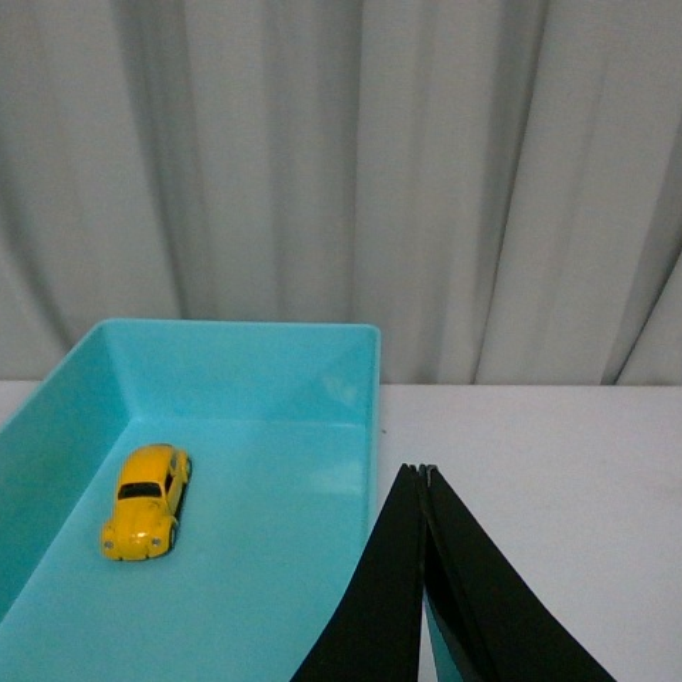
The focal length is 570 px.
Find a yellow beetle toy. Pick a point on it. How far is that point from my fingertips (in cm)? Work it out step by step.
Where the fingertips would meet: pixel (405, 468), depth ≈ 10.2 cm
Yellow beetle toy: pixel (147, 500), depth ≈ 39.2 cm
Forward = object depth − fingertip depth = 39.2 − 10.2 = 29.0 cm
Right of the fingertips ≈ -15.4 cm
Down from the fingertips ≈ 8.4 cm
Straight-line distance = √(forward² + right² + down²) = √(29.0² + (-15.4)² + 8.4²) = 33.9 cm
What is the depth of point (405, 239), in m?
0.486
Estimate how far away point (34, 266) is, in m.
0.510
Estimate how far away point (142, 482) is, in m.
0.401
